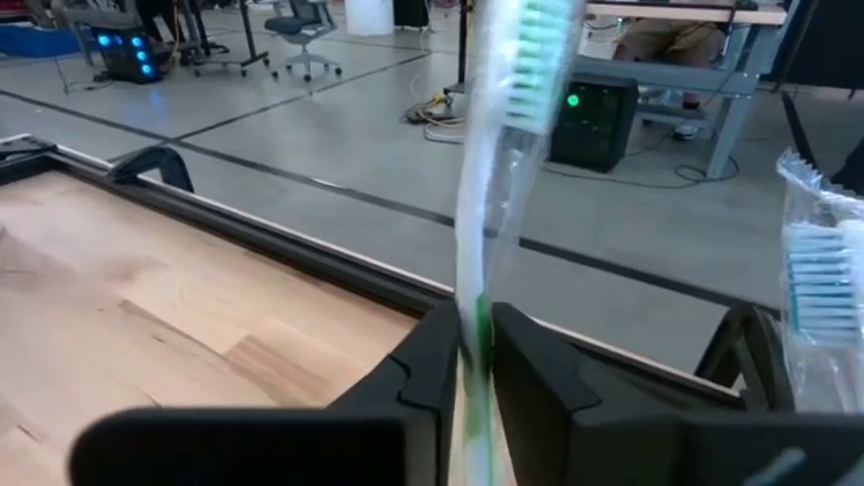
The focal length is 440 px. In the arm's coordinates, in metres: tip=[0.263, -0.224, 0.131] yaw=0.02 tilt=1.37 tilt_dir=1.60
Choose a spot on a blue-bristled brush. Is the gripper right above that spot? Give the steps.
Blue-bristled brush: pixel (817, 276)
Spot straight below the gripper: below the image
Offset right in the image ≈ 0.086 m
Offset up in the image ≈ 0.005 m
Image right, in the arm's axes = (cos(yaw), sin(yaw)) = (cos(0.02), sin(0.02)) = (1.000, 0.020)
Image up, in the arm's axes = (-sin(yaw), cos(yaw)) = (-0.020, 1.000)
Move = offset right · image right + offset up · image up = 0.086 · (1.000, 0.020) + 0.005 · (-0.020, 1.000) = (0.086, 0.007) m
Target = tip + move = (0.263, -0.224) + (0.086, 0.007) = (0.349, -0.217) m
Length of the move = √(0.086² + 0.007²) = 0.086 m
Lined up (within 0.02 m)? 0.086 ≥ 0.02, so no
